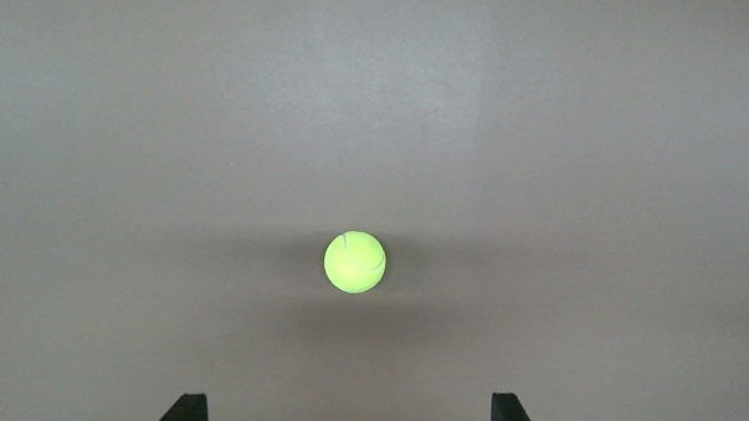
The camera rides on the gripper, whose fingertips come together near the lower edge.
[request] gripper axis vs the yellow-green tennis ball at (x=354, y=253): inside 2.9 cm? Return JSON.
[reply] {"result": true}
